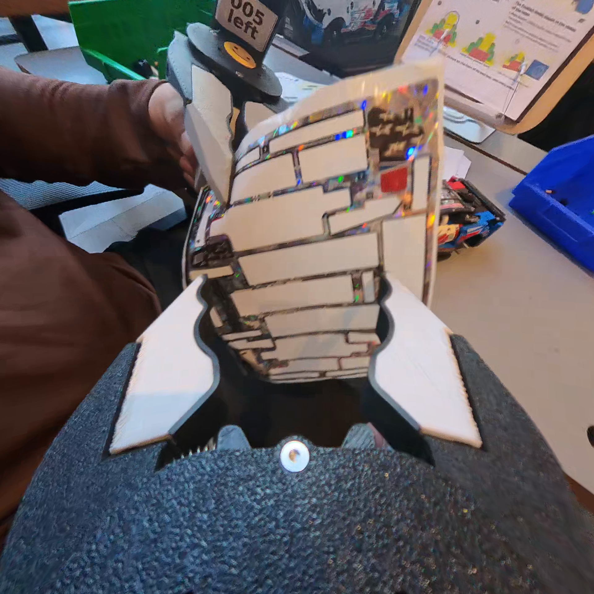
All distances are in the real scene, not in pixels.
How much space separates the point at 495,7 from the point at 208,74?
2.228 ft

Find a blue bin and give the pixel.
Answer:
(559, 199)

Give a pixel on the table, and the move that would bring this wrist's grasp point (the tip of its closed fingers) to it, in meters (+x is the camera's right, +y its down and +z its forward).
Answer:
[482, 321], offset (0.254, 0.048, 0.189)

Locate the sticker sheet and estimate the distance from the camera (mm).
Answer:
(305, 231), 133 mm

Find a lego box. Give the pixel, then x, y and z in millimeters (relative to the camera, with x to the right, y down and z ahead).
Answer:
(337, 22), at (107, -719, 654)

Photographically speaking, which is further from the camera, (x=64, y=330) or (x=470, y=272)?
(x=470, y=272)

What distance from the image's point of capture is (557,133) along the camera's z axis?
58.35 inches

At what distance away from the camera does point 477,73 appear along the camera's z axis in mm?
520

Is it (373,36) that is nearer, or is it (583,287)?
(583,287)

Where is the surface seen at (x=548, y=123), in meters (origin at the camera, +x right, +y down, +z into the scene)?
(1.477, -1.022, 1.467)

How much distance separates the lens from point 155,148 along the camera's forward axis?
260mm

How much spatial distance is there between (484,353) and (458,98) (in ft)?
1.814

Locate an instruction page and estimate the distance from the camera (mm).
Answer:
[482, 48], 506 mm

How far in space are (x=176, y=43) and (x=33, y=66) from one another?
0.617m

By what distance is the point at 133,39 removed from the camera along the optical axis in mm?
507

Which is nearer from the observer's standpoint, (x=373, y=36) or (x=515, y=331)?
(x=515, y=331)

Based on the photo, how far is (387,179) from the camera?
11.9cm

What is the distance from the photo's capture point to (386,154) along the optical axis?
11.6 cm

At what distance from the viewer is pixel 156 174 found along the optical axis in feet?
0.932

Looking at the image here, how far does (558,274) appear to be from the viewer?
413mm

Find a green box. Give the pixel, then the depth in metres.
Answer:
(128, 32), 0.495 metres

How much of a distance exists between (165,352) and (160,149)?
267mm

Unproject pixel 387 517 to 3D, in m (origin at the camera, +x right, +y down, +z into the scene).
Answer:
(0.016, 0.038, 0.043)
